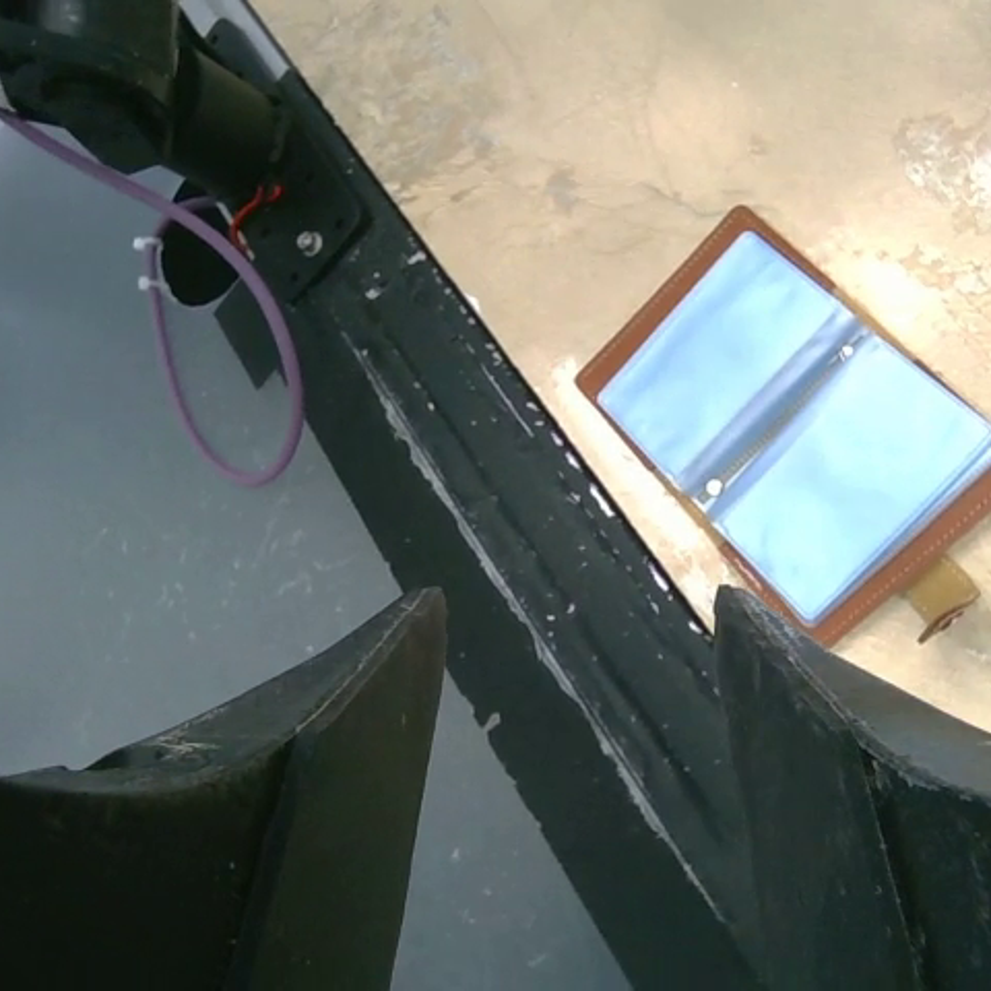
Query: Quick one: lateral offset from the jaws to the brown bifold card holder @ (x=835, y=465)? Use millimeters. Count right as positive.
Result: 95
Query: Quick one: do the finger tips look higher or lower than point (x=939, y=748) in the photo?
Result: higher
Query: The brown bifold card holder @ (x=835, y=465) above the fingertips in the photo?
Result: yes
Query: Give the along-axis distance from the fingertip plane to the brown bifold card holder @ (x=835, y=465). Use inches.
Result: 4.8
